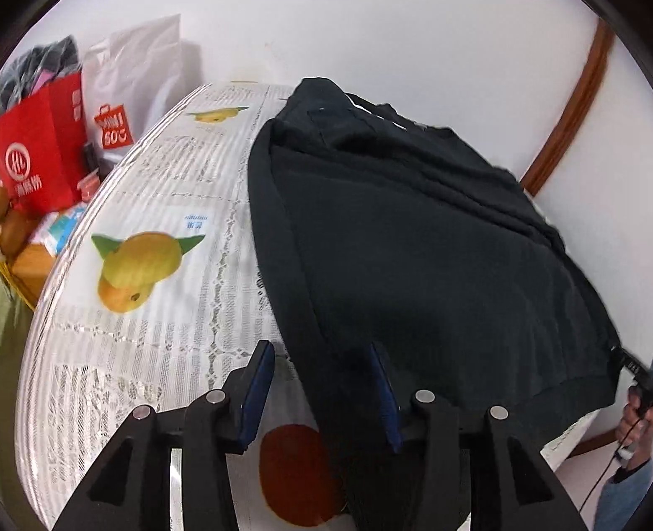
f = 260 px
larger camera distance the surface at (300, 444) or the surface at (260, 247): surface at (260, 247)
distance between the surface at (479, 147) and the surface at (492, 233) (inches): 23.1
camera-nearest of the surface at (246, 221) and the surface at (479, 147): surface at (246, 221)
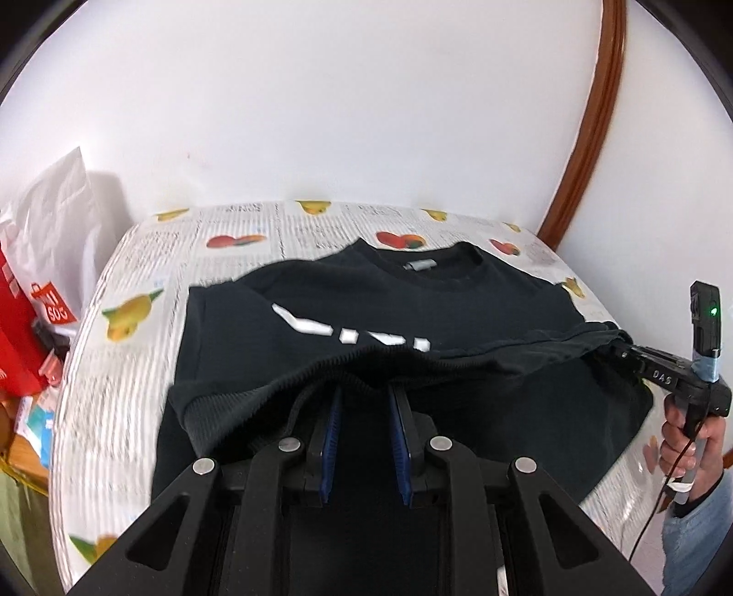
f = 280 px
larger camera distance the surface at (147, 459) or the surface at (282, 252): surface at (282, 252)
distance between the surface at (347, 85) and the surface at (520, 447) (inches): 20.0
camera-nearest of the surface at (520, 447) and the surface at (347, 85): surface at (520, 447)
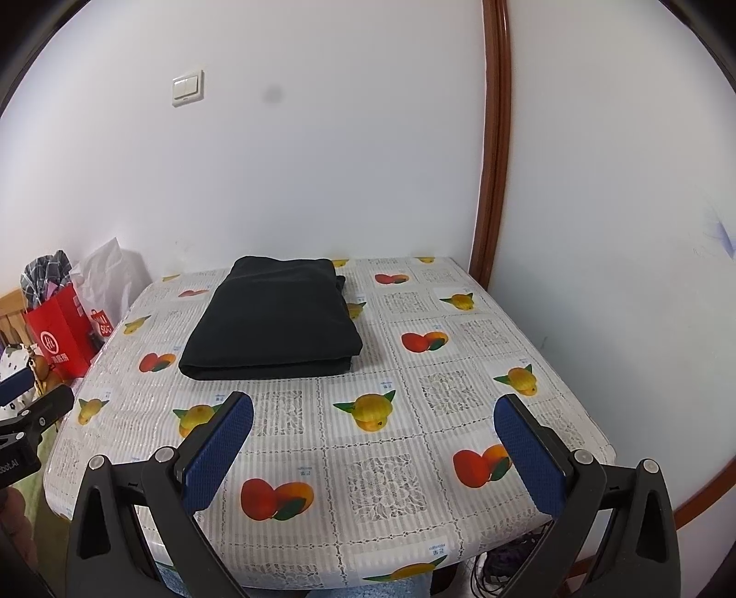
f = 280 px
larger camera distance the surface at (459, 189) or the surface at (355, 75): surface at (459, 189)
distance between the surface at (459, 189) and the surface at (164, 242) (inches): 33.8
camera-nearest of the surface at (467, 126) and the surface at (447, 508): surface at (447, 508)
